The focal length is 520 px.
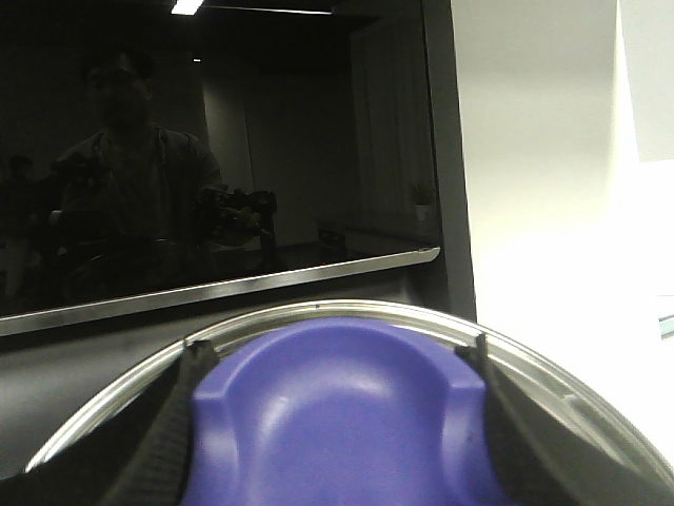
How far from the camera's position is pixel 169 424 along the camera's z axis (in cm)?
7.7

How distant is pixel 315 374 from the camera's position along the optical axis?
0.097 metres

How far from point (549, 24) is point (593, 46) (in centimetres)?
8.1

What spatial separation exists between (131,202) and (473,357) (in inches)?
15.65

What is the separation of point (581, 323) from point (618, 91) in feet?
1.060

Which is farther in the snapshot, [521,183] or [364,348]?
[521,183]

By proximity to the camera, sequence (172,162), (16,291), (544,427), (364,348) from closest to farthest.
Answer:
(544,427), (364,348), (16,291), (172,162)

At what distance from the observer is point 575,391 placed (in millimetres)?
144

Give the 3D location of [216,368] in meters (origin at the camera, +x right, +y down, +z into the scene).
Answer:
(-0.022, 0.025, 0.093)

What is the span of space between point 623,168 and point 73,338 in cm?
70.0

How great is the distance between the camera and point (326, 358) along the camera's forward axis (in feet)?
0.324

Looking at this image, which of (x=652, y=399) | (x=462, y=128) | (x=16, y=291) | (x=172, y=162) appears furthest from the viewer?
(x=652, y=399)

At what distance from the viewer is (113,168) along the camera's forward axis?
0.433 meters

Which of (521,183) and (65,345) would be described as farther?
(521,183)

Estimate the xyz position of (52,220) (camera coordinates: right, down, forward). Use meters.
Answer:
(-0.227, -0.007, 0.414)

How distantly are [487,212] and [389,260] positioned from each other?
17.9cm

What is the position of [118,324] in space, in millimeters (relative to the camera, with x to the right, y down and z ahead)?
(-190, 82, 451)

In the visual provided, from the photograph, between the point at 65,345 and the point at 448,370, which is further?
the point at 65,345

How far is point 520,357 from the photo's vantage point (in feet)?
0.503

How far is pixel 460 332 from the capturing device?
16.2cm

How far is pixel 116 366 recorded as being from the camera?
1.433 feet

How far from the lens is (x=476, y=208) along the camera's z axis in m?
0.609

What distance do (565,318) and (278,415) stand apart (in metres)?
0.653
